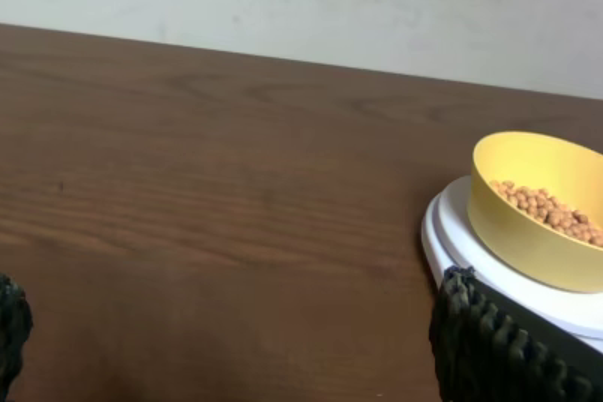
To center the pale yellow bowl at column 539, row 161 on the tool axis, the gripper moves 0.221 metres right and 0.100 metres down.
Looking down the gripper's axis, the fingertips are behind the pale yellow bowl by 0.237 metres.
